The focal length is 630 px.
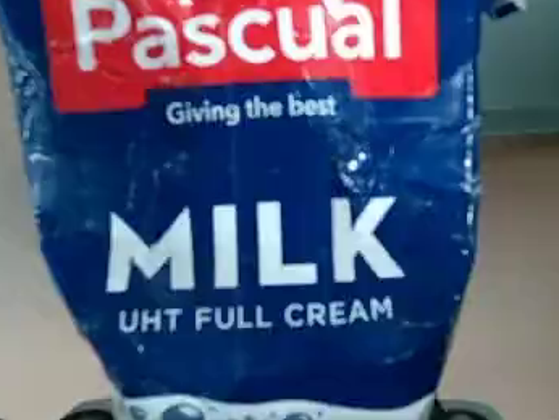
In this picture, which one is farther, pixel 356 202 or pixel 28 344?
pixel 28 344

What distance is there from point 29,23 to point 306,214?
43mm

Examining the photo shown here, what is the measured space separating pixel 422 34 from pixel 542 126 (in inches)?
10.22

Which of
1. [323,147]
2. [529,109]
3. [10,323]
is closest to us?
[323,147]

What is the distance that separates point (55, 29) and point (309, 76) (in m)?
0.03

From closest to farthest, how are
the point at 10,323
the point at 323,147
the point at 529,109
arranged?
the point at 323,147
the point at 529,109
the point at 10,323

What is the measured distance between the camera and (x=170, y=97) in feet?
0.27

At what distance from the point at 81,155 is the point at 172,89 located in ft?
0.05

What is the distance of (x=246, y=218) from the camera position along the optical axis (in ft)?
0.28

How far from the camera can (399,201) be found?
8.5 centimetres

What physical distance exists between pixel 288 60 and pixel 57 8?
29 millimetres

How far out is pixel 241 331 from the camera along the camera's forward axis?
90 millimetres

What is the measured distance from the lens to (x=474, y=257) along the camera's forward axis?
0.09m

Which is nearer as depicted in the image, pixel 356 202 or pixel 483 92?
pixel 356 202

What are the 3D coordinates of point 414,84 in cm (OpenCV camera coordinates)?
(1.8, -1.6, 8.0)

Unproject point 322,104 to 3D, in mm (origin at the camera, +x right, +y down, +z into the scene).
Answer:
(6, -14, 81)

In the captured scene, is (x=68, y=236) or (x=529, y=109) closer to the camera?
(x=68, y=236)

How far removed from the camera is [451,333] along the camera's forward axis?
0.09 metres

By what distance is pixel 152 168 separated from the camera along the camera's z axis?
0.09 meters

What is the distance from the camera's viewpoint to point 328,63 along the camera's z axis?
0.259 feet

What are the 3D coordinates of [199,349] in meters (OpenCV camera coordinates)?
(-0.011, 0.020, 0.092)

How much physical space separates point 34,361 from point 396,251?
1.181 ft

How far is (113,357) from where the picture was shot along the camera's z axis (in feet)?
0.31
